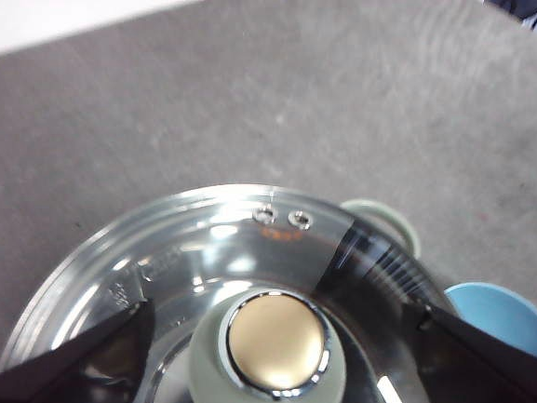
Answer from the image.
Operator: For a two-finger grasp, how wide is the knob in mm? Roughly is fine. Answer in JSON.
Robot: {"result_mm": 40}
Operator: How far off is the knob from whoever took this picture in mm? Roughly is fine. Answer in JSON.
Robot: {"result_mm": 174}
